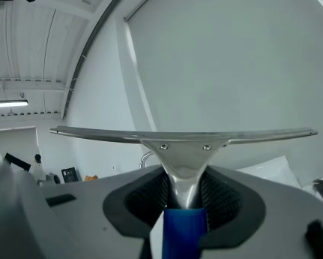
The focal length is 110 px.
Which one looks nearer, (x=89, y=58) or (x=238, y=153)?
(x=238, y=153)

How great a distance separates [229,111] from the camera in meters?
0.587

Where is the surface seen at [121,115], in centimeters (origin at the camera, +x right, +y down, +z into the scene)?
(-34.2, -11.5, 96.8)

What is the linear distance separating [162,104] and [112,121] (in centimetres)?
55.5

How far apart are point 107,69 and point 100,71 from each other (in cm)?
22.1

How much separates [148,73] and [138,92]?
0.642 feet

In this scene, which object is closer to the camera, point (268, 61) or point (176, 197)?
point (176, 197)

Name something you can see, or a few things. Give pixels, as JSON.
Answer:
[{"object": "blade", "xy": [184, 137]}]

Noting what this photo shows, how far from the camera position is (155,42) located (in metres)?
0.847

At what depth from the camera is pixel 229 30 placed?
0.461 metres

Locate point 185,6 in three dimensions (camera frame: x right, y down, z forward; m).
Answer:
(0.149, -0.998, 0.596)

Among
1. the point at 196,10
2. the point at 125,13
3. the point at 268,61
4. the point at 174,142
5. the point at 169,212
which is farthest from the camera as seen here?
the point at 125,13

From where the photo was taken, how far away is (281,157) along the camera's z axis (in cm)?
31.8

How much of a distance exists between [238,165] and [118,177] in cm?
74.9

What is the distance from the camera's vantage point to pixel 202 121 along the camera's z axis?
2.323ft

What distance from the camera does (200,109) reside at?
70.2cm

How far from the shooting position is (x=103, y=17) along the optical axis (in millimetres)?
1081

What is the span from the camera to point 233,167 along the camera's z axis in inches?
24.39
